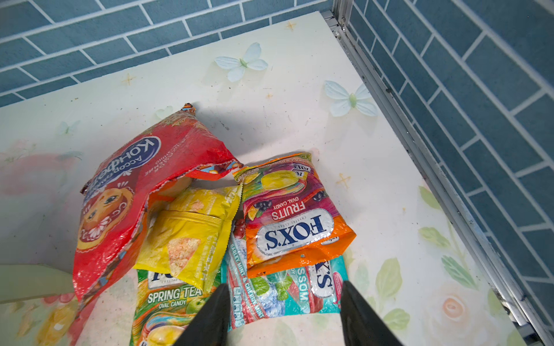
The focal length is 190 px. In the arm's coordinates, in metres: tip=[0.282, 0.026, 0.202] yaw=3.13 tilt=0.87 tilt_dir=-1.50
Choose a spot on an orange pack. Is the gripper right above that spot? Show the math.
Orange pack: pixel (299, 233)
Going straight down, the gripper lands at: (291, 278)
Error right in the picture ≈ 0.012 m
Error up in the picture ≈ 0.048 m
Picture right, in the arm's axes = (cos(yaw), sin(yaw)) = (cos(3.13), sin(3.13)) = (-1.000, 0.012)
Picture up, in the arm's axes = (-sin(yaw), cos(yaw)) = (-0.012, -1.000)
Move = error right × picture right + error up × picture up = 0.012 × (-1.000, 0.012) + 0.048 × (-0.012, -1.000) = (-0.013, -0.048) m
Goal = tip + move = (0.282, 0.026) + (-0.013, -0.048) = (0.269, -0.022) m
Distance to move = √((-0.013)² + (-0.048)²) = 0.050 m
Lined up (within 0.02 m)? 0.050 ≥ 0.02, so no
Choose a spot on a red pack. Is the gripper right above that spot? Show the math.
Red pack: pixel (176, 153)
Going straight down, the gripper lands at: (291, 278)
Error right in the picture ≈ -0.129 m
Error up in the picture ≈ 0.129 m
Picture right, in the arm's axes = (cos(yaw), sin(yaw)) = (cos(3.13), sin(3.13)) = (-1.000, 0.012)
Picture up, in the arm's axes = (-sin(yaw), cos(yaw)) = (-0.012, -1.000)
Move = error right × picture right + error up × picture up = -0.129 × (-1.000, 0.012) + 0.129 × (-0.012, -1.000) = (0.127, -0.131) m
Goal = tip + move = (0.282, 0.026) + (0.127, -0.131) = (0.409, -0.105) m
Distance to move = √(0.127² + (-0.131)²) = 0.182 m
Lined up (within 0.02 m)? 0.182 ≥ 0.02, so no
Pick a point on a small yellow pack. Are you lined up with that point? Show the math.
Small yellow pack: pixel (183, 248)
Going straight down, the gripper lands at: (291, 278)
Error right in the picture ≈ -0.131 m
Error up in the picture ≈ 0.032 m
Picture right, in the arm's axes = (cos(yaw), sin(yaw)) = (cos(3.13), sin(3.13)) = (-1.000, 0.012)
Picture up, in the arm's axes = (-sin(yaw), cos(yaw)) = (-0.012, -1.000)
Move = error right × picture right + error up × picture up = -0.131 × (-1.000, 0.012) + 0.032 × (-0.012, -1.000) = (0.131, -0.034) m
Goal = tip + move = (0.282, 0.026) + (0.131, -0.034) = (0.413, -0.008) m
Distance to move = √(0.131² + (-0.034)²) = 0.135 m
Lined up (within 0.02 m)? 0.135 ≥ 0.02, so no
